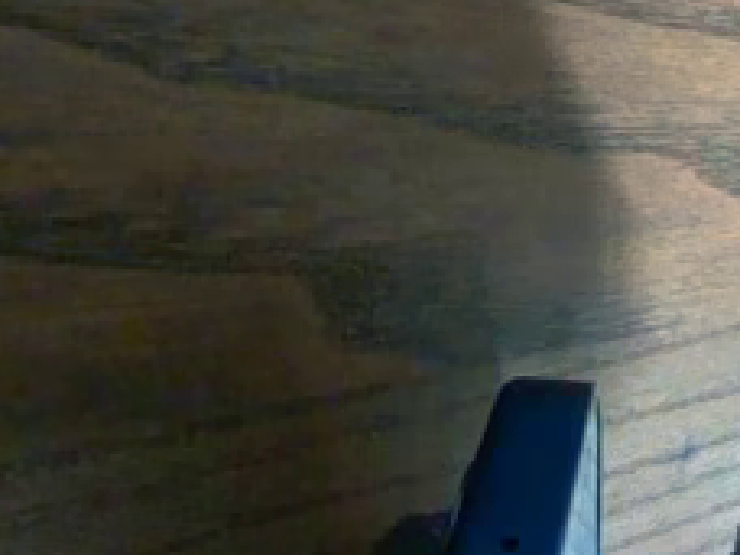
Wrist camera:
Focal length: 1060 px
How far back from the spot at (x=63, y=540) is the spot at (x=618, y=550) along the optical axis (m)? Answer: Approximately 0.033m
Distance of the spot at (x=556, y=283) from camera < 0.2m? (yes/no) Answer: Yes
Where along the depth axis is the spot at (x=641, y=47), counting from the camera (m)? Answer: Approximately 0.100m
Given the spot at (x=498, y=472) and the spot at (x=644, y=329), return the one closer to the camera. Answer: The spot at (x=498, y=472)
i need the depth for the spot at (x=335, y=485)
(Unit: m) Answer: Approximately 0.100m
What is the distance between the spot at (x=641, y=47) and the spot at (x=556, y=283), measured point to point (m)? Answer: Approximately 0.025m
